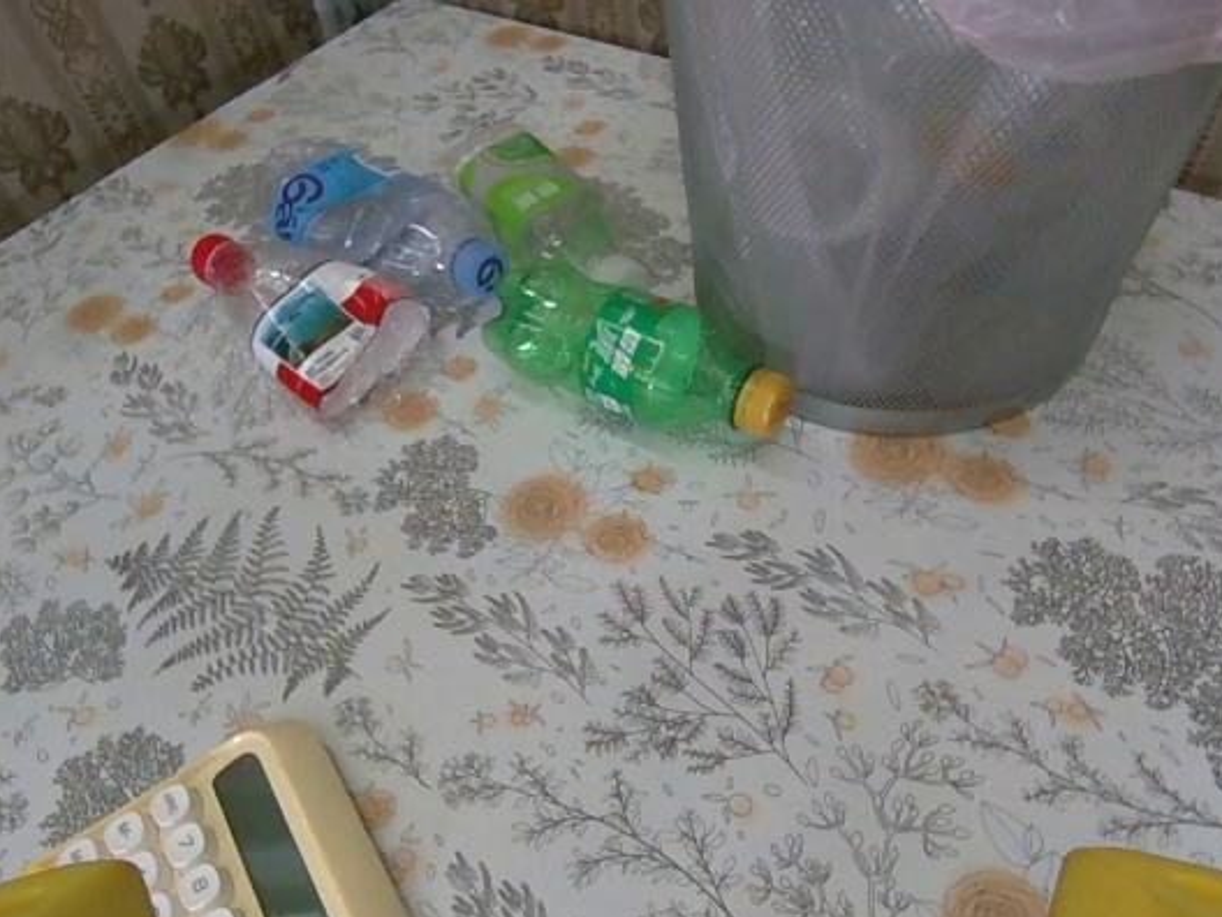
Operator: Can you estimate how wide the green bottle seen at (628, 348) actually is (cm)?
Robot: I'd say 5.6 centimeters.
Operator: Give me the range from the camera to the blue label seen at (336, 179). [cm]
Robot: 55.1 centimeters, roughly.
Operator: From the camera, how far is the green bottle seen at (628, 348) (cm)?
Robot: Close to 42.0 centimeters.
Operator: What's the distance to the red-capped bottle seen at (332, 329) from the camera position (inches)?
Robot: Close to 19.1 inches.
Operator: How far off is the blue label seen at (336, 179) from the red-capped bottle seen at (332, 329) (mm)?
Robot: Approximately 129 millimeters.
